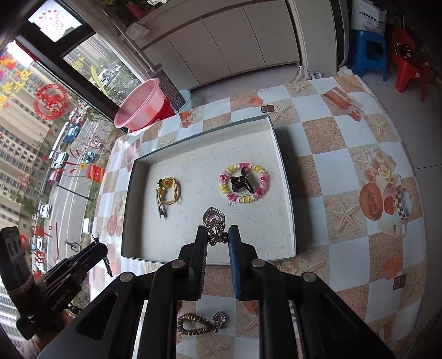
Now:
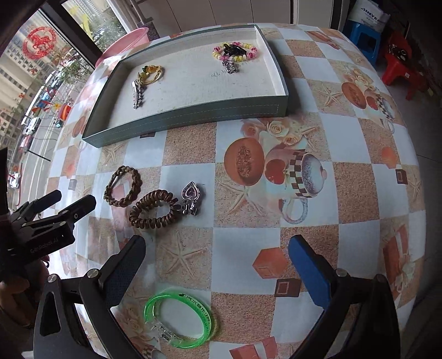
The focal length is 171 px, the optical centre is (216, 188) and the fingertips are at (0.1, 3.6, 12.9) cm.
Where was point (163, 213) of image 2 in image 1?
[200, 326]
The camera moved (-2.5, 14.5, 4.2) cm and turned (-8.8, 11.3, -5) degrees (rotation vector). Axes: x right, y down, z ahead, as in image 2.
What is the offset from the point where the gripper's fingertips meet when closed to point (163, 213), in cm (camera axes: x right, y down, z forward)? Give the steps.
In image 1: (200, 326)
Lens distortion: too large to triangulate
Estimated depth ≈ 17.6 cm
Right of the camera ≈ -5.7 cm
Down from the camera ≈ 2.6 cm
Offset = (right, down, depth) − fingertips = (-5.7, 2.6, 17.6) − (0.1, 3.6, 12.9) = (-5.8, -1.0, 4.7) cm
Would the fingertips close on that exact spot? no
